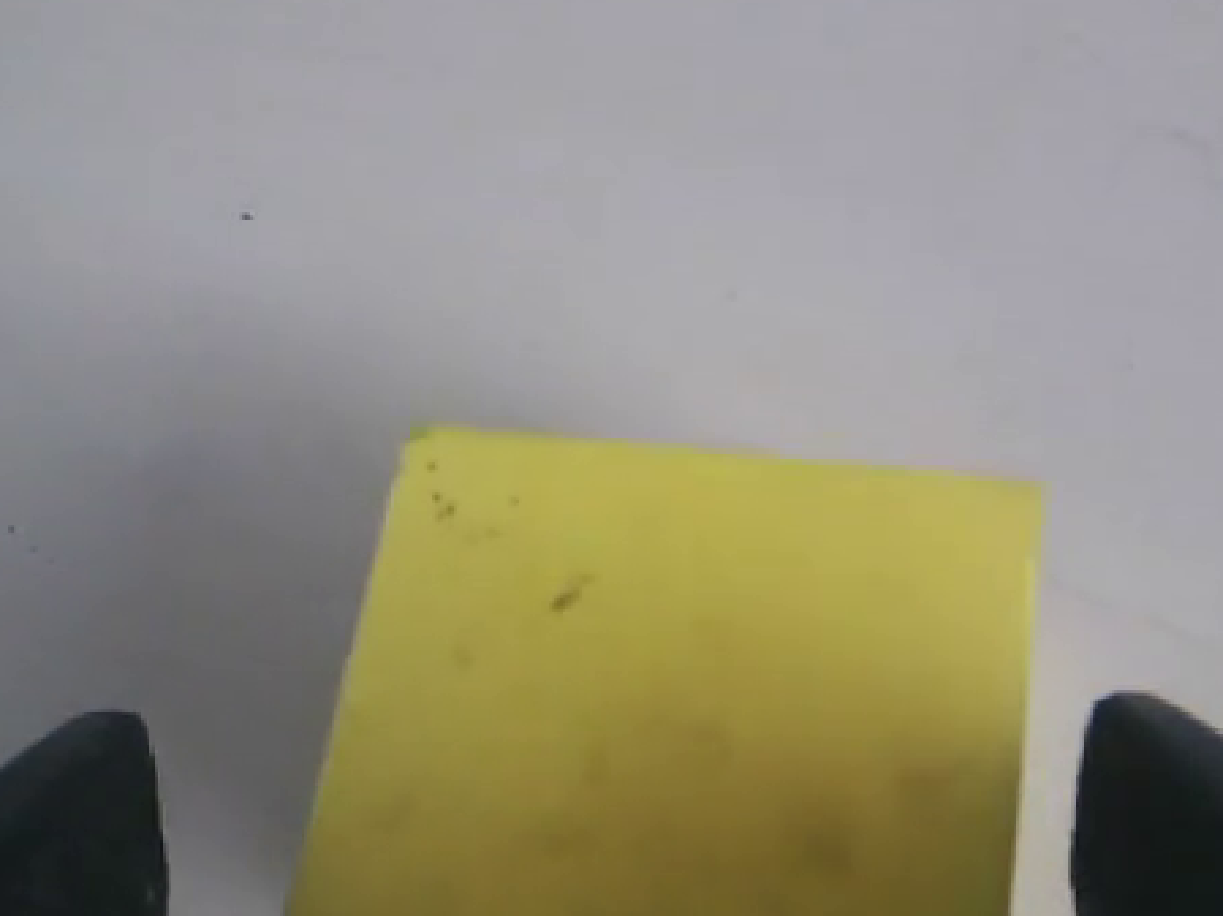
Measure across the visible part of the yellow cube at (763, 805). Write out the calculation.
True size ~ 5.8 cm
Edges: (326, 770), (1011, 826)
Apparent size = sqrt((1011 - 326)**2 + (826 - 770)**2) = 687 px
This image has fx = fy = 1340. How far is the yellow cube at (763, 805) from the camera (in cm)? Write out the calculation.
Depth = focal length * true size / apparent size = 1340 * 5.8 / 687 = 11.3 cm
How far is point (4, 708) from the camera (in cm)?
20.6
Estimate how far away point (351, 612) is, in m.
0.197
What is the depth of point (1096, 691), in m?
0.168
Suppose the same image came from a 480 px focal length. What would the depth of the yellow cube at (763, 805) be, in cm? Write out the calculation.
Depth = focal length * true size / apparent size = 480 * 5.8 / 687 = 4.1 cm
